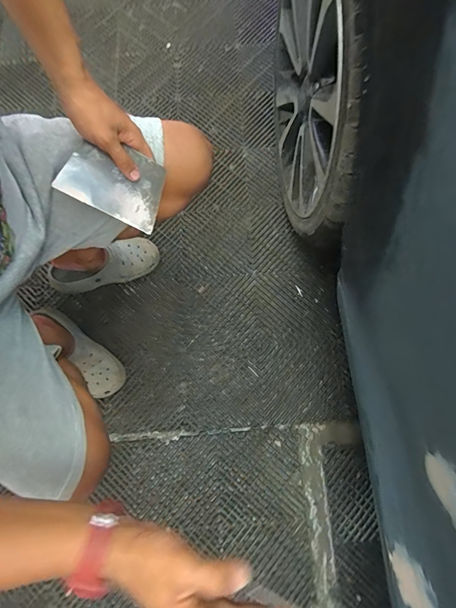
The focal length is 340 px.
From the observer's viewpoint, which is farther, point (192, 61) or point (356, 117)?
point (192, 61)

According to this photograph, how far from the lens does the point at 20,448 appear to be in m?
0.42

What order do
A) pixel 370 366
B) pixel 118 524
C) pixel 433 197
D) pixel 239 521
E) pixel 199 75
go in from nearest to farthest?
pixel 433 197 < pixel 118 524 < pixel 370 366 < pixel 239 521 < pixel 199 75

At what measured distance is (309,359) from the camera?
2.980 ft

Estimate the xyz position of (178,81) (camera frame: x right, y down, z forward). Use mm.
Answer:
(-162, -727, 1123)

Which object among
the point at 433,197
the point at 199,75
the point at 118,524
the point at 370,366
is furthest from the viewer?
the point at 199,75

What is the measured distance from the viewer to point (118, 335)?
3.052 ft

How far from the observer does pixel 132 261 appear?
3.083ft

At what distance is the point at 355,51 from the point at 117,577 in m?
0.66

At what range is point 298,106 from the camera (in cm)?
78.2

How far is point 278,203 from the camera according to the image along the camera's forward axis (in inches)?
39.77

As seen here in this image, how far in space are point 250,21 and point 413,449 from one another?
138.8cm

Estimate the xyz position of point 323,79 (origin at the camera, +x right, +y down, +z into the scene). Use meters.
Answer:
(0.180, -0.425, 0.649)

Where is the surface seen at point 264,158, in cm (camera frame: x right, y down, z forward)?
(11.2, -44.6, 105.1)

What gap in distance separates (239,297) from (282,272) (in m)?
0.14

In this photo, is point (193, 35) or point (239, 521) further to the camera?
point (193, 35)

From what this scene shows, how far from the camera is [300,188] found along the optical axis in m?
0.80

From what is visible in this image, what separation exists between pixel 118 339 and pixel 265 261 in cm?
46.1

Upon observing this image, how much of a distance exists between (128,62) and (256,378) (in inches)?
43.78

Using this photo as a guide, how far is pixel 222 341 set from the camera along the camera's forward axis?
92.0 centimetres

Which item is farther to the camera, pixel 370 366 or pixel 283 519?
pixel 283 519

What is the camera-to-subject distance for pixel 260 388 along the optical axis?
0.90 metres

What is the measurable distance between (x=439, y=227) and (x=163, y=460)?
806 millimetres
